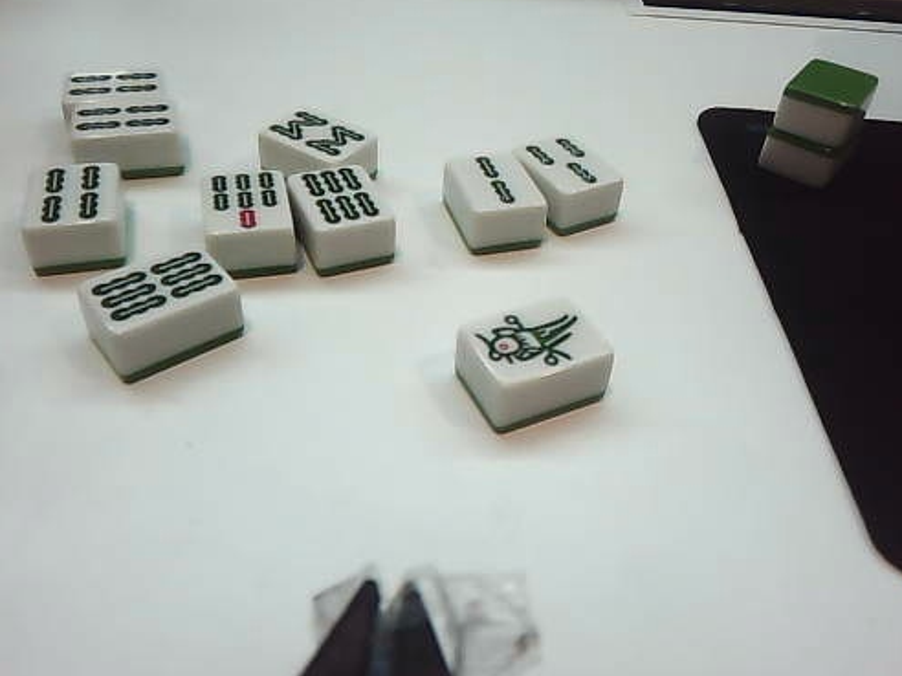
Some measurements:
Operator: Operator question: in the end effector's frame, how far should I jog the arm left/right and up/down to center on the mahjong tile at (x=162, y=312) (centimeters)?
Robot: 9.1 centimeters left, 6.0 centimeters down
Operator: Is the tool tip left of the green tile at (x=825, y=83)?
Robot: Yep
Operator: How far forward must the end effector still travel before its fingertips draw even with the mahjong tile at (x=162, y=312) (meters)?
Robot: 0.165 meters
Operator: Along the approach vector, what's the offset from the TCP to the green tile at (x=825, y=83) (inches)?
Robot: 12.5 inches
